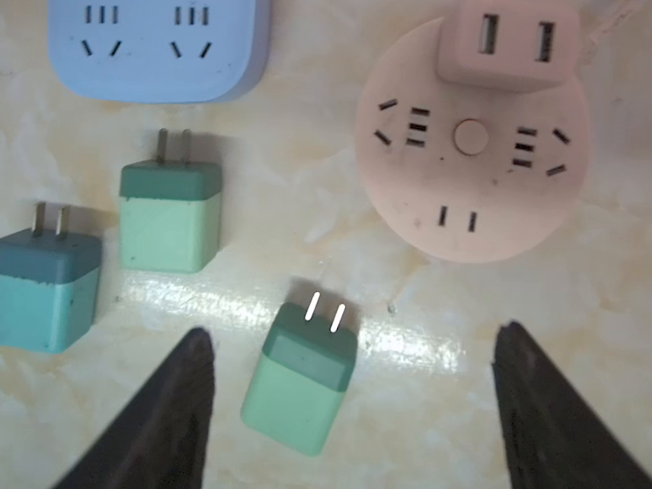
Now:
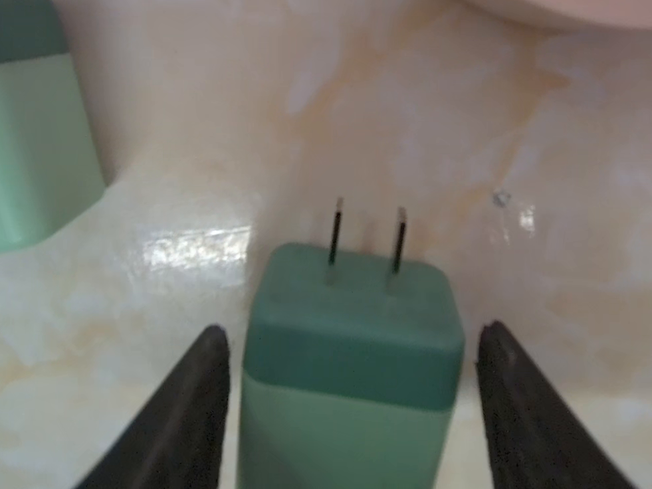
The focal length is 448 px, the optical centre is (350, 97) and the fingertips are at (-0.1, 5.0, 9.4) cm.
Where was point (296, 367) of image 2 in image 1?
[283, 355]
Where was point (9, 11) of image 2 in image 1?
[211, 178]
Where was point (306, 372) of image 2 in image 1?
[287, 359]
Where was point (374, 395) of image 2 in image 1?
[312, 378]
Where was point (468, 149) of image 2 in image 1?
[381, 281]
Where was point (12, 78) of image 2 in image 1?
[206, 205]
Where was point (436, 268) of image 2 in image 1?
[352, 333]
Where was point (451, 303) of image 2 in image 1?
[355, 349]
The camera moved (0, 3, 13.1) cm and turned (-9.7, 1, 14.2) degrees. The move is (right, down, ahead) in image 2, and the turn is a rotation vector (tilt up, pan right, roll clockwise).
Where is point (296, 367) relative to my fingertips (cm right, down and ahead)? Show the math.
In image 1: (283, 355)
Lens distortion: small, but non-square pixels can throw off triangulation
Estimated depth ~ 8.1 cm
Right of the camera ~ -1.0 cm
Down from the camera ~ 4.6 cm
From the fingertips = (right, down, depth) - fingertips = (-1.0, 4.6, 8.1) - (-0.1, 5.0, 9.4) = (-0.9, -0.4, -1.3) cm
Would the fingertips close on that exact spot? maybe
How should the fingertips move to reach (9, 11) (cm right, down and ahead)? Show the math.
In image 1: (211, 178)
Lens distortion: small
Without the rotation = (211, 178) rotated by (9.7, -1, -14.2) degrees = (220, 134)
Shift in x = 220 - 9 = 211 px
Pixels from centre = 220 - 350 = -130 px
Depth = (focal length * move right - pixels from centre * move ahead) / shift = (448 * 0 - (-130) * 13.1) / 211 = (0 - (-1703)) / 211 = 1703 / 211 = 8.1 cm
Right of the camera = (x - centre x) * depth / focal length = (9 - 350) * 8.1 / 448 = -6.2 cm
Down from the camera = (y - centre y) * depth / focal length = (11 - 97) * 8.1 / 448 = -1.6 cm
From the fingertips = (right, down, depth) - fingertips = (-6.2, -1.6, 8.1) - (-0.1, 5.0, 9.4) = (-6.1, -6.6, -1.3) cm
Would the fingertips close on that exact spot? no
